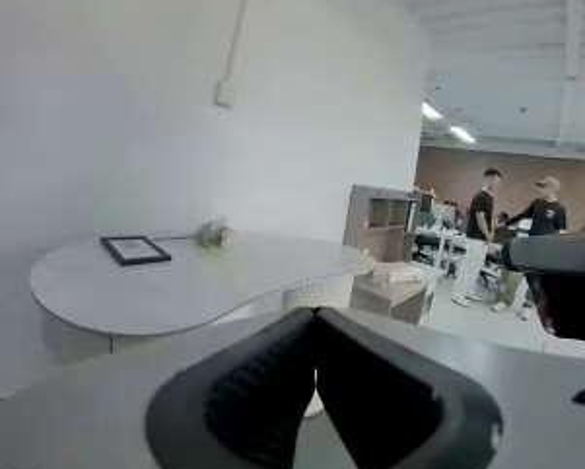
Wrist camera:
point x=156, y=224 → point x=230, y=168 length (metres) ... 0.39
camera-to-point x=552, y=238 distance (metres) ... 0.16
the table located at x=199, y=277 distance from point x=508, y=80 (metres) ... 4.11
